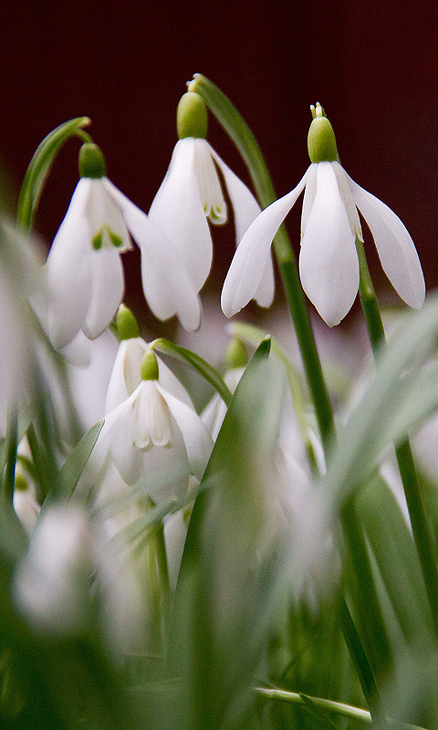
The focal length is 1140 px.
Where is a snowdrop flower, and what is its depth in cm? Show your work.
Position in the image: (328, 237)
Opposite edges: (233, 259), (401, 221)
Apparent size = √((401 − 233)² + (259 − 221)²) = 172 px
Real size ≈ 2.3 cm
Depth = focal length × real size / apparent size = 1140 × 2.3 / 172 = 15.2 cm
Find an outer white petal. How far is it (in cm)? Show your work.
Position in the image: (69, 271)
Opposite edges: (62, 346), (82, 178)
Apparent size = √((82 − 62)² + (346 − 178)²) = 169 px
Real size ≈ 2.4 cm
Depth = focal length × real size / apparent size = 1140 × 2.4 / 169 = 16.2 cm
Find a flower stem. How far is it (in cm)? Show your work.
Position in the image: (302, 329)
Opposite edges: (206, 78), (389, 653)
Apparent size = √((389 − 206)² + (653 − 78)²) = 603 px
Real size ≈ 8.7 cm
Depth = focal length × real size / apparent size = 1140 × 8.7 / 603 = 16.4 cm
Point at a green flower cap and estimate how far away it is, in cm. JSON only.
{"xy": [321, 138], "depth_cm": 15.8}
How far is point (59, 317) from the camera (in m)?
0.156
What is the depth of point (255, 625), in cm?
13.3
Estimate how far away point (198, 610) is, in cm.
12.9
